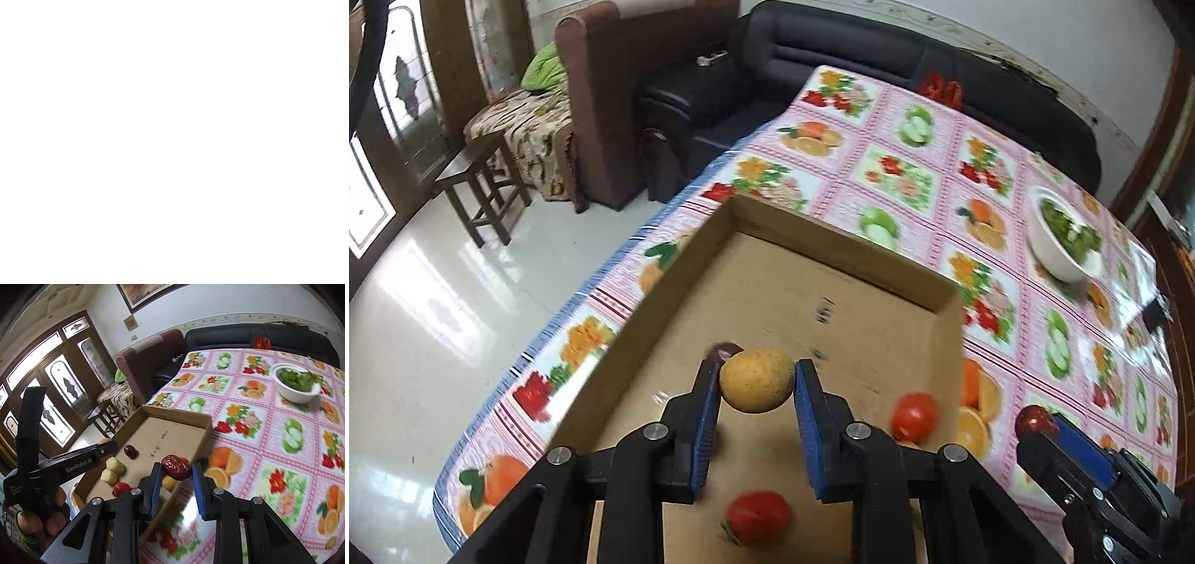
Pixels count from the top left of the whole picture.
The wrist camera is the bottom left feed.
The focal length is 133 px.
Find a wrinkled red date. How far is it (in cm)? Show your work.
Pixel: (176, 470)
Edge pixels: (172, 478), (179, 457)
Apparent span = sqrt((179 - 172)^2 + (478 - 457)^2) = 22 px
True span: about 2.0 cm
Distance from the camera = focal length * true span / apparent span = 133 * 2.0 / 22 = 12.1 cm
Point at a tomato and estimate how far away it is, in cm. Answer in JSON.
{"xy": [121, 488], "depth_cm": 20.4}
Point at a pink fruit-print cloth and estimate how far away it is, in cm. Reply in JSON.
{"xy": [270, 447], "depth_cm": 19.2}
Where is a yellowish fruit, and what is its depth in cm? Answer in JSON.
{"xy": [169, 482], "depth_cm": 19.5}
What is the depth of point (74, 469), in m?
0.09
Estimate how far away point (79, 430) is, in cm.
246.4
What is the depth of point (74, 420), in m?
2.33
